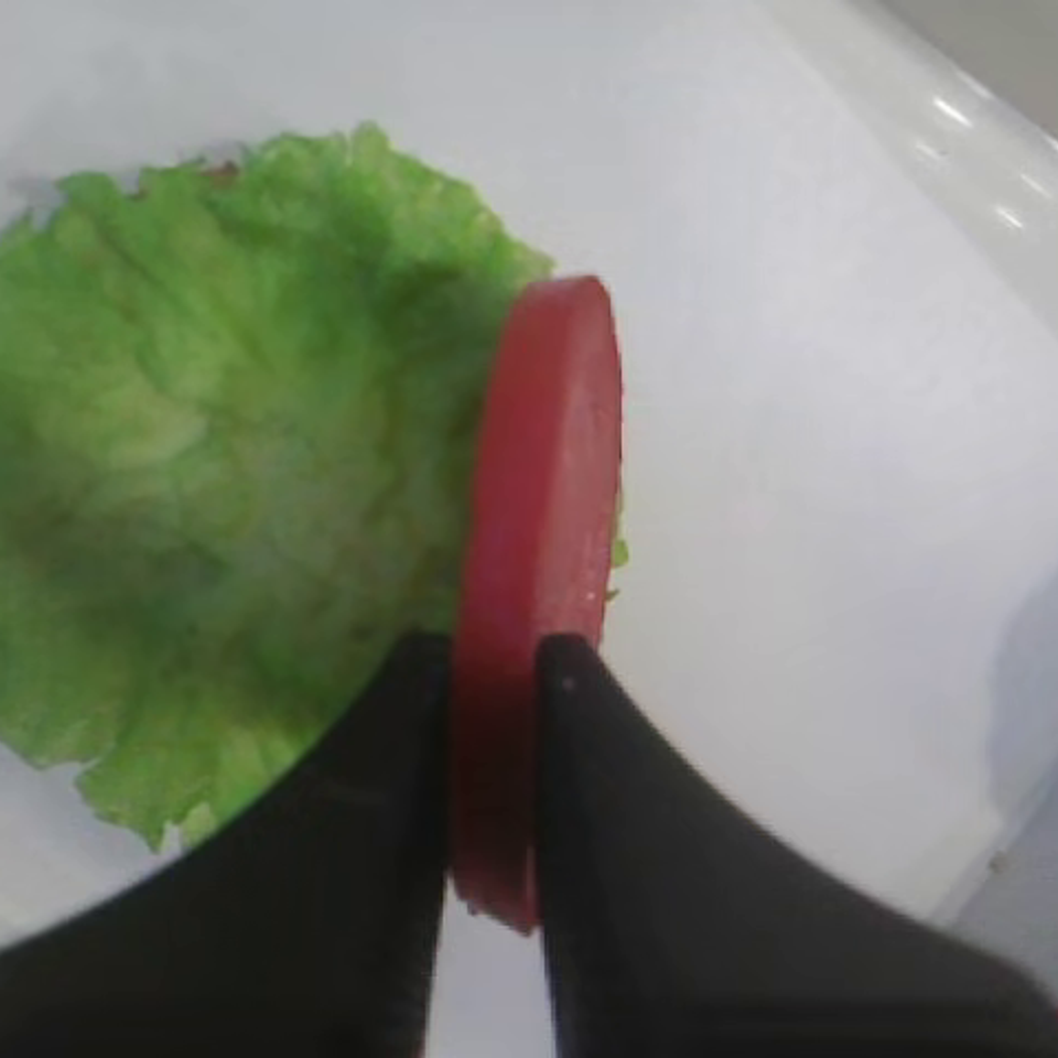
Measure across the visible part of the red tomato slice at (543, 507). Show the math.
True span ~ 7.3 cm
Edge pixels: (494, 918), (572, 277)
Span in pixels = sqrt((572 - 494)**2 + (918 - 277)**2) = 646 px
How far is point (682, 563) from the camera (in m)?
0.202
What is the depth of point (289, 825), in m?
0.077
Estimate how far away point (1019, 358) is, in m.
0.199
